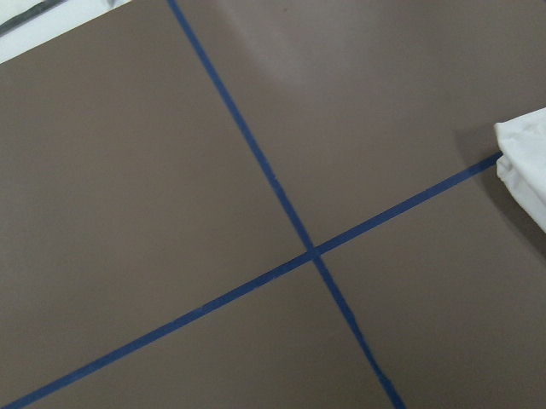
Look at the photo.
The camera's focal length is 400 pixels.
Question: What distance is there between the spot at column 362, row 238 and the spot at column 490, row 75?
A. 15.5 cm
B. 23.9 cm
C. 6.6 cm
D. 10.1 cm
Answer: B. 23.9 cm

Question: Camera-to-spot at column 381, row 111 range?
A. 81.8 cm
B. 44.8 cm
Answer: B. 44.8 cm

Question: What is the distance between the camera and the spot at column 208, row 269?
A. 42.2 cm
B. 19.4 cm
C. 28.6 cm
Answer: A. 42.2 cm

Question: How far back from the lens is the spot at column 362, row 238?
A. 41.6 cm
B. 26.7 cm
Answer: A. 41.6 cm

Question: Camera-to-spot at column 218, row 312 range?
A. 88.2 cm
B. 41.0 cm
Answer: B. 41.0 cm

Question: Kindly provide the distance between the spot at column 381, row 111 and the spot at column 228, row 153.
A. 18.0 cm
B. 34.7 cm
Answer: A. 18.0 cm

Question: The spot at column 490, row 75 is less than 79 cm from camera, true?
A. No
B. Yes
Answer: B. Yes

